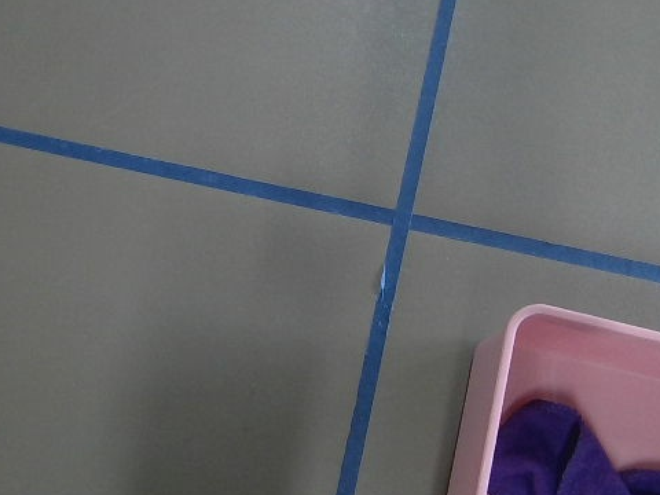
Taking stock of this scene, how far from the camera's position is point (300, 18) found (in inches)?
16.04

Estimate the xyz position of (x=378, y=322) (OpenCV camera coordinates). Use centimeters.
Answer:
(2.9, 4.4, 37.4)

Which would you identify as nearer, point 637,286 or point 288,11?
point 637,286

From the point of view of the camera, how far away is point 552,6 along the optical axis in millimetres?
407

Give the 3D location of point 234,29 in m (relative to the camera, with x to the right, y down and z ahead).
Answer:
(-0.061, -0.140, 0.407)

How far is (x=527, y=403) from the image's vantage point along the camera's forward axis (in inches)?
14.00

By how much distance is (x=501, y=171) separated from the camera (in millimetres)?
388

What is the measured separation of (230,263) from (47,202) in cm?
11.8

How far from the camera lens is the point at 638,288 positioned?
375 mm

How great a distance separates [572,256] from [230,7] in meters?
0.266

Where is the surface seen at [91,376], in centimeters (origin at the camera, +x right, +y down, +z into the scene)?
(-13.7, 7.4, 37.0)

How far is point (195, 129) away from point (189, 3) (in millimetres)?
87

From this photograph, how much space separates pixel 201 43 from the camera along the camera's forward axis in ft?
1.330

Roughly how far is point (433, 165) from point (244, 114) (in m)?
0.122

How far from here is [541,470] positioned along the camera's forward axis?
0.341m

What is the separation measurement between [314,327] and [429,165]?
0.399ft

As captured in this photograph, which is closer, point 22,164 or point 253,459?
point 253,459

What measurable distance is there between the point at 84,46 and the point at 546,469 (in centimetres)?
37.5

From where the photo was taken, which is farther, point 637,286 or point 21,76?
point 21,76

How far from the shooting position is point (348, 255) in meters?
0.381

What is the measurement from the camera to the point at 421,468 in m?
0.360
